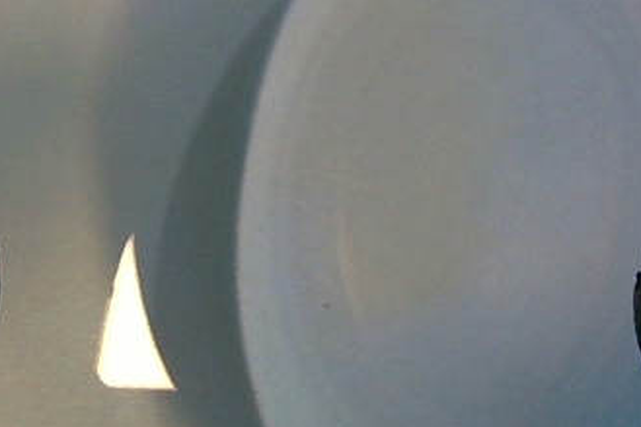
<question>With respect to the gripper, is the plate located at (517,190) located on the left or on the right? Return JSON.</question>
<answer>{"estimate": "right"}</answer>
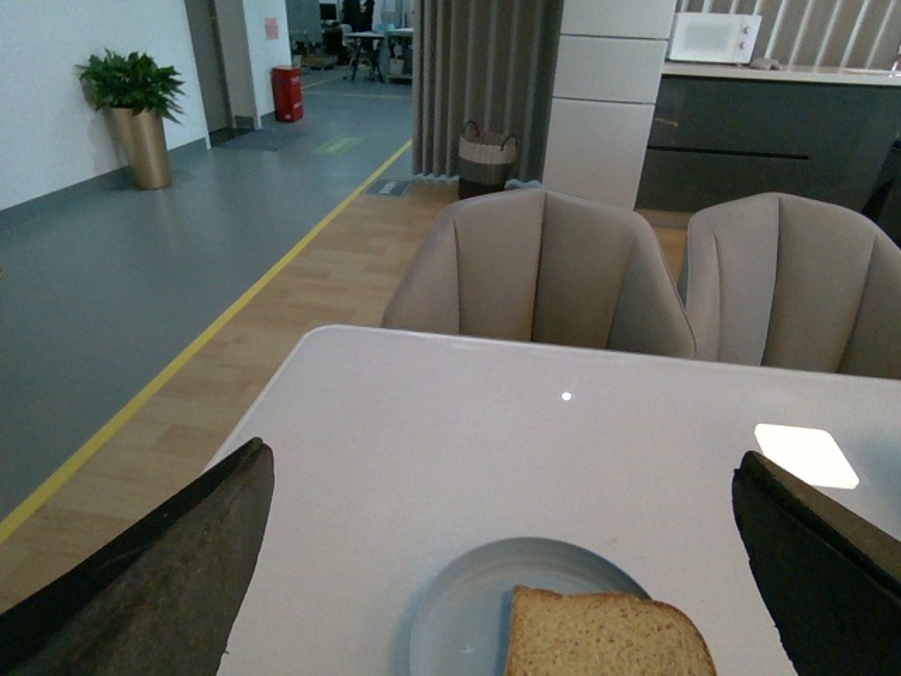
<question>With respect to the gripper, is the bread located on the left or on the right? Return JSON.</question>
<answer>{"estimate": "right"}</answer>
